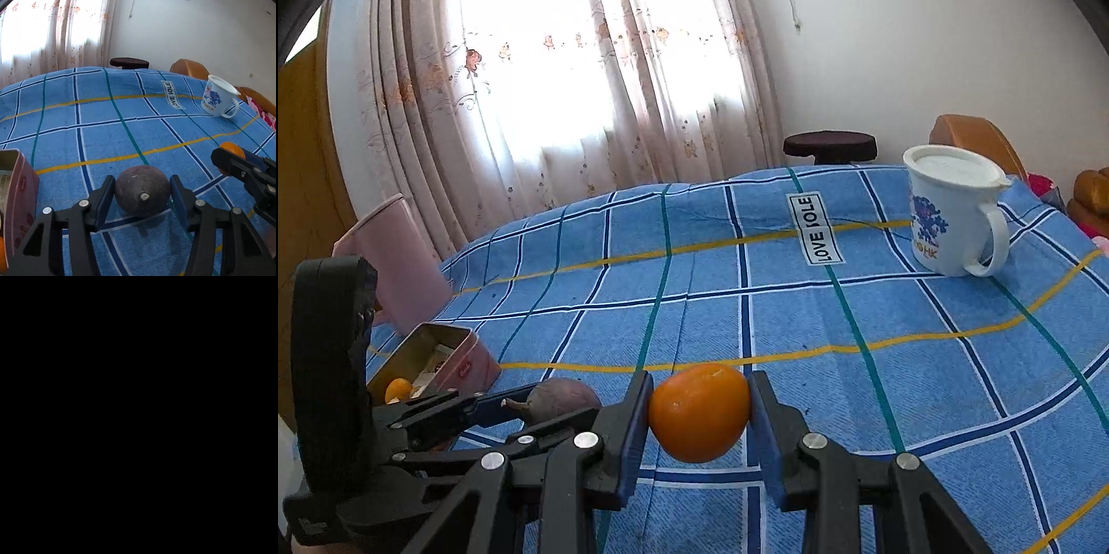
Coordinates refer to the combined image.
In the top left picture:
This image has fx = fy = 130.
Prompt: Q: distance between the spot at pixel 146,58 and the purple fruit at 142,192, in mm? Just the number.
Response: 2438

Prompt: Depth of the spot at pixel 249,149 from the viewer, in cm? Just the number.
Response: 23

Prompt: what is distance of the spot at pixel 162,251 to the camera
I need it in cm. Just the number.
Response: 9

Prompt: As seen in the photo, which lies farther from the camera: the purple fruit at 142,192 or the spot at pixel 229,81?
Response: spot at pixel 229,81

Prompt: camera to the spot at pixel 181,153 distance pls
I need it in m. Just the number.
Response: 0.19

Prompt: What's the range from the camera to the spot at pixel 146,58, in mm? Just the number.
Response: 2025

